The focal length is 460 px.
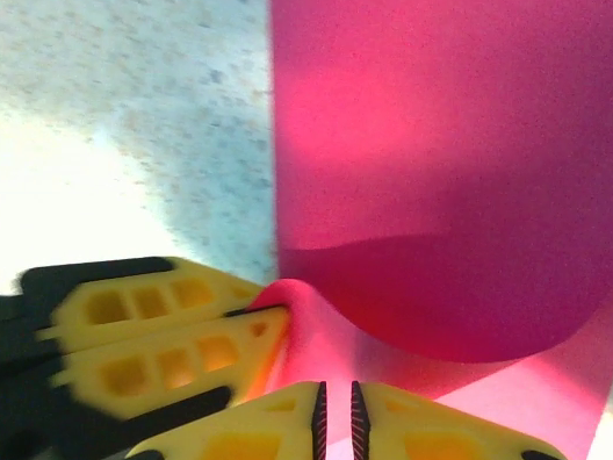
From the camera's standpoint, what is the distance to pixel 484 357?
102 millimetres

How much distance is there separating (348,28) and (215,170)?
7.2 centimetres

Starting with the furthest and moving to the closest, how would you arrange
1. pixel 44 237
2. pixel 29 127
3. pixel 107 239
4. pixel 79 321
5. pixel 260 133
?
pixel 44 237 > pixel 29 127 > pixel 107 239 > pixel 260 133 > pixel 79 321

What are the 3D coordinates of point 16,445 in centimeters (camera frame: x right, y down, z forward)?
(-5.7, 4.3, 9.2)

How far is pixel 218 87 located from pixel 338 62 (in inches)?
2.00

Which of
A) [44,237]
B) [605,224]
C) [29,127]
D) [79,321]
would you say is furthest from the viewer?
[44,237]

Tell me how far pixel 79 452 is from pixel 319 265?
2.88 inches

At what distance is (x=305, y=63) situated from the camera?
0.120 m

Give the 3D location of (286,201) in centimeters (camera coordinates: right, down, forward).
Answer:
(-0.6, -0.9, 13.9)

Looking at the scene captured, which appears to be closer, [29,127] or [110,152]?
[110,152]

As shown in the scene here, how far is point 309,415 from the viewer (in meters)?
0.073

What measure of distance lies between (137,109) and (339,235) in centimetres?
11.1

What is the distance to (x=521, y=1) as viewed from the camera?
3.20 inches

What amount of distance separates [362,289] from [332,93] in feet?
0.172

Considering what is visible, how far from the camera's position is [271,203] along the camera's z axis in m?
0.144

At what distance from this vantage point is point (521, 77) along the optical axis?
8.4cm

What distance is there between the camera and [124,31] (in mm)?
181

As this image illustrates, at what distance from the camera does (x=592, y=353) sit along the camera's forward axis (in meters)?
0.086

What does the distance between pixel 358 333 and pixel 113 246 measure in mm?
161

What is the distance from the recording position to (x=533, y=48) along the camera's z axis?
8.1 cm

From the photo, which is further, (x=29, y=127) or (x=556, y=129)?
(x=29, y=127)

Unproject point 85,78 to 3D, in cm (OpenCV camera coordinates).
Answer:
(-10.2, -7.0, 21.5)

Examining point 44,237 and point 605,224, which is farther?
point 44,237
